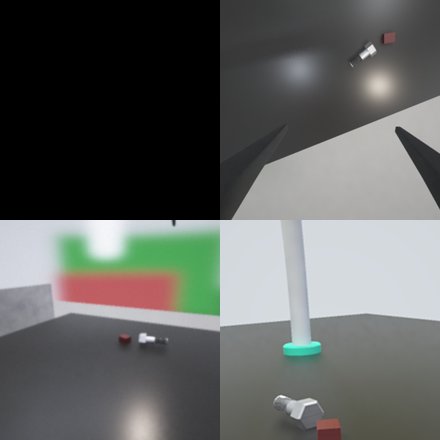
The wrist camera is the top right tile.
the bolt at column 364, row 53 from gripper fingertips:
29.4 cm
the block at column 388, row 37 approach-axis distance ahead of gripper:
28.5 cm
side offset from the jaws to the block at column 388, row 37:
Right by 12.2 cm
